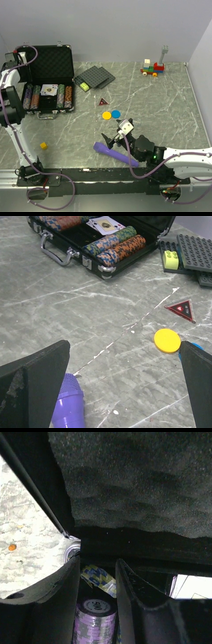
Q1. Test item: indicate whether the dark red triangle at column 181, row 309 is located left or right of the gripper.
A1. Right

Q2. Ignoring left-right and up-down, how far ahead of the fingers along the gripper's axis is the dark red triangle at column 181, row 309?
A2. 0.198m

